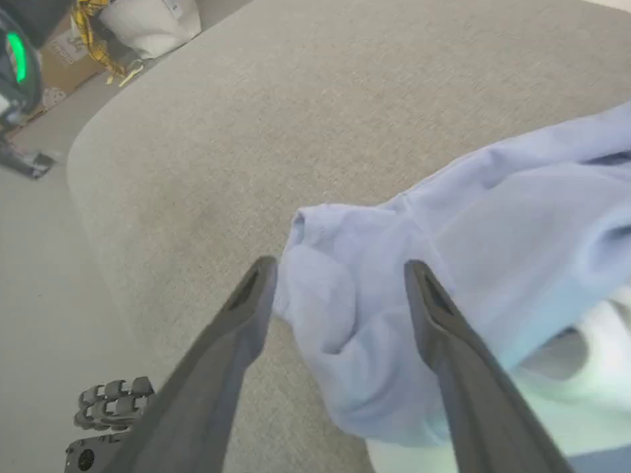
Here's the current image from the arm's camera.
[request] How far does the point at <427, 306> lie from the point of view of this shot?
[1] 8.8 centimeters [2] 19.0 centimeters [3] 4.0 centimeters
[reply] [1] 8.8 centimeters
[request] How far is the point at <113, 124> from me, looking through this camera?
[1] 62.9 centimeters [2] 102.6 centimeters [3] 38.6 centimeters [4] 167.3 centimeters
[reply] [3] 38.6 centimeters
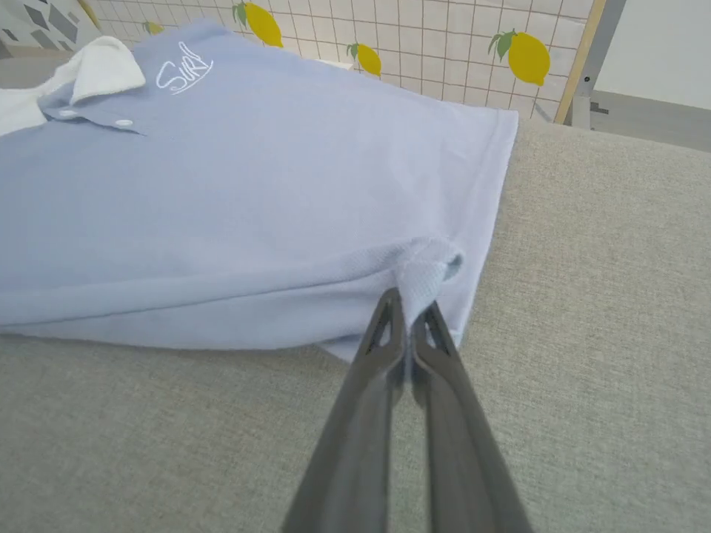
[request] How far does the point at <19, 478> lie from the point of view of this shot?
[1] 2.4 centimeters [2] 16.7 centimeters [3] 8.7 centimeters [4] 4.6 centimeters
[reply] [2] 16.7 centimeters
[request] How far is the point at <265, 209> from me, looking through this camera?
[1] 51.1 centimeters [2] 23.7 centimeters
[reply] [2] 23.7 centimeters
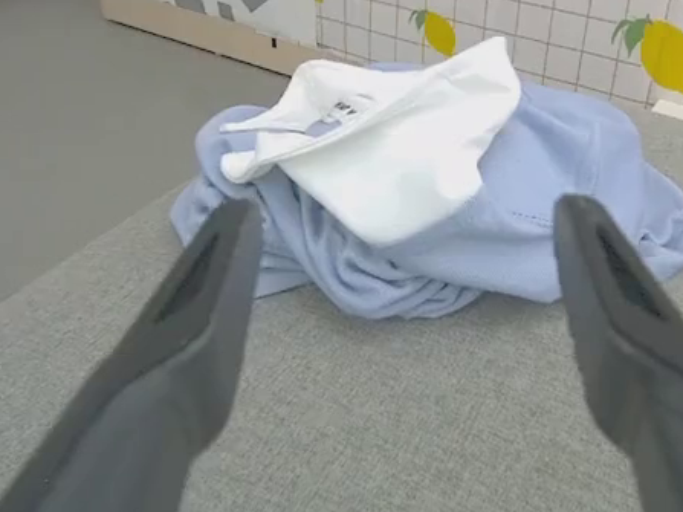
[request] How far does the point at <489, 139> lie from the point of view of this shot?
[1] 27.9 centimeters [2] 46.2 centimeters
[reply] [1] 27.9 centimeters
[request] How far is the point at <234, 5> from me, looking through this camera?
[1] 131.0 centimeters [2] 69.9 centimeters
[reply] [1] 131.0 centimeters
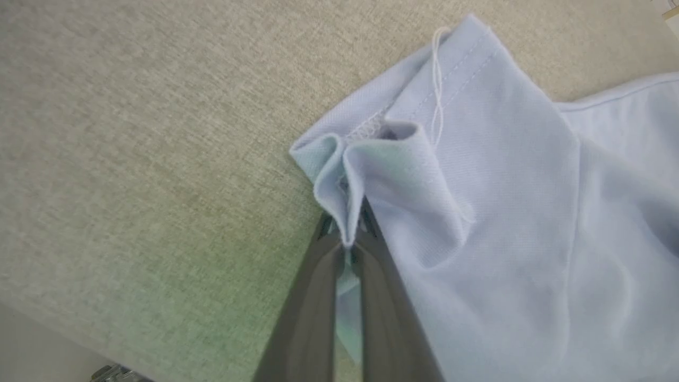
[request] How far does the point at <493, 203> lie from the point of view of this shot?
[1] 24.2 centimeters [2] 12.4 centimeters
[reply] [2] 12.4 centimeters
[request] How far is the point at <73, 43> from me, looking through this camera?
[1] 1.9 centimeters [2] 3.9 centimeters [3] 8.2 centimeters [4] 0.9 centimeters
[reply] [3] 8.2 centimeters
